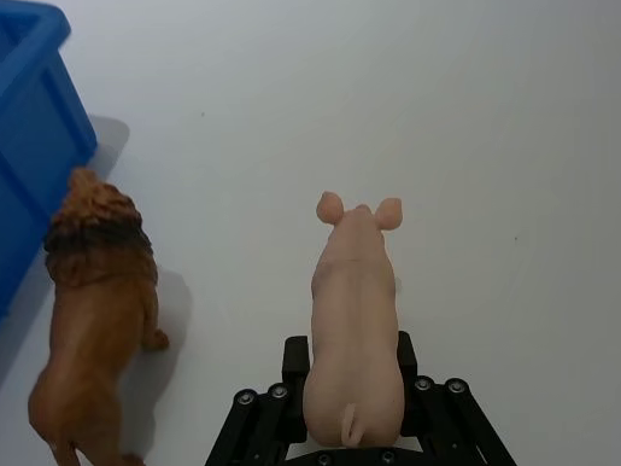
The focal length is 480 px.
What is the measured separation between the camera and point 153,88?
299 mm

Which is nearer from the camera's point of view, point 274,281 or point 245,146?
point 274,281

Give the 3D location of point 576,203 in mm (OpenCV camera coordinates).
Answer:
(143, -16, 247)

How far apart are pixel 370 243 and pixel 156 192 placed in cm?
13.6

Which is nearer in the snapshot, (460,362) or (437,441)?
(437,441)

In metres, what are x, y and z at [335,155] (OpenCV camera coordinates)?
(0.014, -0.044, 0.267)

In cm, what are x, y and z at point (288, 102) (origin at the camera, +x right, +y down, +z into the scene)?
(-1.3, -8.1, 29.2)

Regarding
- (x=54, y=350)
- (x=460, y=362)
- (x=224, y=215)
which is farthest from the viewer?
(x=224, y=215)

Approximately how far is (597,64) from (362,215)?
25.7cm

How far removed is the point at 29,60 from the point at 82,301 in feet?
0.360

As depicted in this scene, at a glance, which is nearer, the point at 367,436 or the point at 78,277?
the point at 367,436

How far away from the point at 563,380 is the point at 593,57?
0.246 metres

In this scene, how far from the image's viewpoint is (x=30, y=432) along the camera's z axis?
0.179m

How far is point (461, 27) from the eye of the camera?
0.339m

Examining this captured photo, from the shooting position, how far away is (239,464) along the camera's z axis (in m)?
0.122

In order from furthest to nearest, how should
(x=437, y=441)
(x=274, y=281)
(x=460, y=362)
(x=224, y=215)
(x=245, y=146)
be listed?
(x=245, y=146) → (x=224, y=215) → (x=274, y=281) → (x=460, y=362) → (x=437, y=441)

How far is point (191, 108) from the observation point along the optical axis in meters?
0.289

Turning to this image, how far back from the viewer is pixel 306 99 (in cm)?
29.4

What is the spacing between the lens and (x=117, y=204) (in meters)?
0.162

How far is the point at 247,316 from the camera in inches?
8.22

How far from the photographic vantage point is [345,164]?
10.35 inches

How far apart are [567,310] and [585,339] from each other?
15 millimetres

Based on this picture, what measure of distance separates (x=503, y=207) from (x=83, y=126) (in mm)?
223
